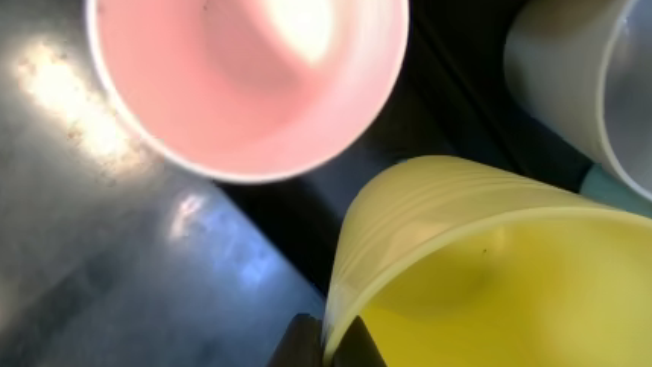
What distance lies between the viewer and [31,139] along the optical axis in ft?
0.640

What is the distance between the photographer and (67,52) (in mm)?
188

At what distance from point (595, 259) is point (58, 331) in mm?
220

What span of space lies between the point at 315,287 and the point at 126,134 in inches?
4.19

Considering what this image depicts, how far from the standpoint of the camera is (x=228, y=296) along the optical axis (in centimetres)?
22.6

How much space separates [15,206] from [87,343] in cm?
7.2

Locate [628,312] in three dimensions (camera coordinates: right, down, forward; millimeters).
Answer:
(69, 29, 114)

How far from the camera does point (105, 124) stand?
7.76 inches

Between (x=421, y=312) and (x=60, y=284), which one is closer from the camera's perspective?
(x=421, y=312)

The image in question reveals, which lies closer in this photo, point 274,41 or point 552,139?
point 274,41

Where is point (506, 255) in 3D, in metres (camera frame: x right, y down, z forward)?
(0.056, 0.022, 0.156)

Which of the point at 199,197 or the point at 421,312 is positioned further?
the point at 199,197

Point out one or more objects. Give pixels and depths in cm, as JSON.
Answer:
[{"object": "upright pink plastic cup", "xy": [250, 43], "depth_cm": 18.7}, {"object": "tilted yellow plastic cup", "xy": [553, 317], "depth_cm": 13.4}]

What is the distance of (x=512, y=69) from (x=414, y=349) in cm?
11.5

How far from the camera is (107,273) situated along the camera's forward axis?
21.6cm

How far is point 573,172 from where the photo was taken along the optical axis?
225mm

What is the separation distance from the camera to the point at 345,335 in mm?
87

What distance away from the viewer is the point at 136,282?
21.9cm
